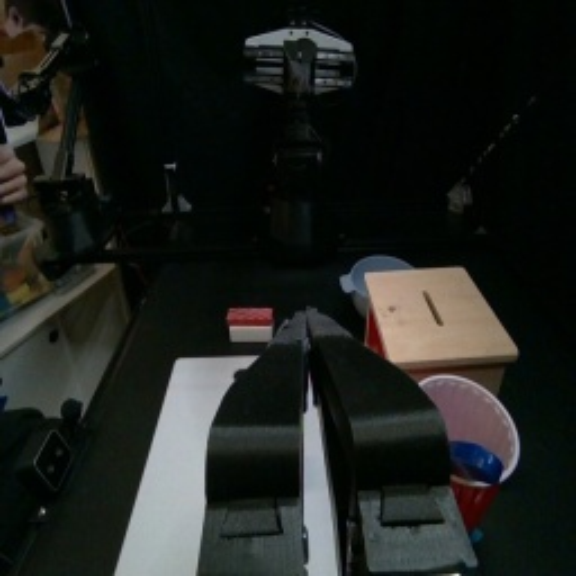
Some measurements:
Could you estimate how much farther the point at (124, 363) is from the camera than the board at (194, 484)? approx. 13.9 cm
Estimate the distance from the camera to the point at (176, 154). approx. 92.8 cm
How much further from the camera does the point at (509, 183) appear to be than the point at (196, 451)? approx. 33.8 cm
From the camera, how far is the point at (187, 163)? approx. 93.6 cm
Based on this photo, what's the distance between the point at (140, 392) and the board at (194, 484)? approx. 15.5 cm
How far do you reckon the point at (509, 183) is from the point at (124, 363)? approx. 82.2 cm
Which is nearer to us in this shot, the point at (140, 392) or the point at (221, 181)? the point at (140, 392)
